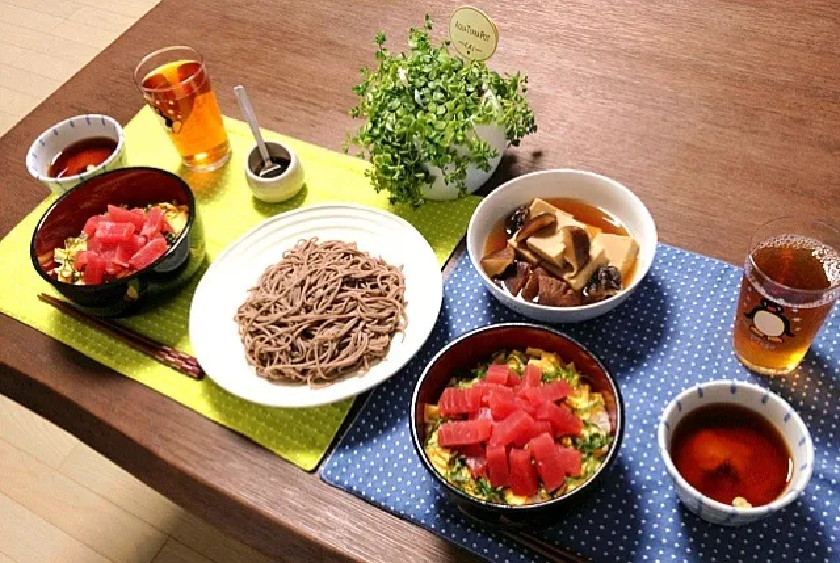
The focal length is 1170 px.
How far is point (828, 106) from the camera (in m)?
1.07
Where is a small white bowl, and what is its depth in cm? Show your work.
Location: (563, 189)
Edges: (467, 232), (655, 231)
Size in the image = sqrt((655 - 467)**2 + (232 - 231)**2) = 188 px
Real size ~ 16.2 cm
Depth = focal length * real size / size in the image = 1170 * 16.2 / 188 = 100.8 cm
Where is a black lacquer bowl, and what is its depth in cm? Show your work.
Location: (478, 354)
Edges: (481, 328), (557, 520)
Size in the image = sqrt((557 - 481)**2 + (520 - 328)**2) = 206 px
Real size ~ 15.7 cm
Depth = focal length * real size / size in the image = 1170 * 15.7 / 206 = 89.2 cm
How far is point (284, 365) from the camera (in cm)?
95.2
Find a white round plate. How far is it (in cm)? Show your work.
Location: (271, 251)
Edges: (192, 343), (433, 253)
Size in the image = sqrt((433 - 192)**2 + (343 - 253)**2) = 257 px
Real size ~ 22.4 cm
Depth = focal length * real size / size in the image = 1170 * 22.4 / 257 = 102.0 cm
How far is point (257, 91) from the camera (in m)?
1.22
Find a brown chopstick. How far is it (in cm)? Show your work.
Location: (133, 339)
Edges: (38, 294), (204, 373)
Size in the image = sqrt((204 - 38)**2 + (373 - 294)**2) = 184 px
Real size ~ 15.8 cm
Depth = focal length * real size / size in the image = 1170 * 15.8 / 184 = 100.5 cm
